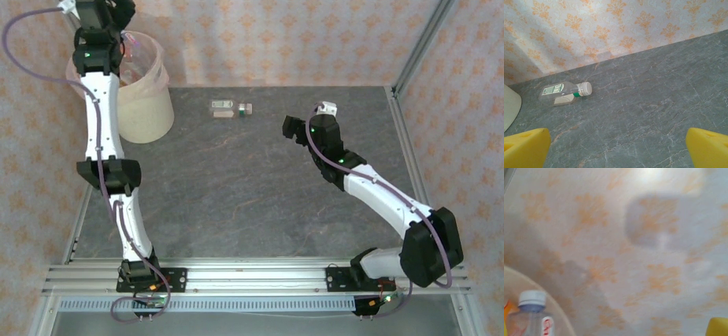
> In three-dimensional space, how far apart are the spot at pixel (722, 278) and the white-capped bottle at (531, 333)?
The distance from the spot at pixel (722, 278) to the white-capped bottle at (531, 333) is 25.0 cm.
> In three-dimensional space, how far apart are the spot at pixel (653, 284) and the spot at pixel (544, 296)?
The distance from the spot at pixel (653, 284) to the spot at pixel (544, 296) is 15.7 cm.
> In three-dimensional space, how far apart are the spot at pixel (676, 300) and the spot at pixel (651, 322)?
The distance from the spot at pixel (676, 300) to the spot at pixel (651, 322) is 5.9 cm.
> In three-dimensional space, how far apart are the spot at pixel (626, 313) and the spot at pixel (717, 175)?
The distance from the spot at pixel (626, 313) to the spot at pixel (717, 175) is 24.0 cm.
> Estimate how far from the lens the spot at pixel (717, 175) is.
The estimated depth of the spot at pixel (717, 175) from the camera is 23.1 cm.
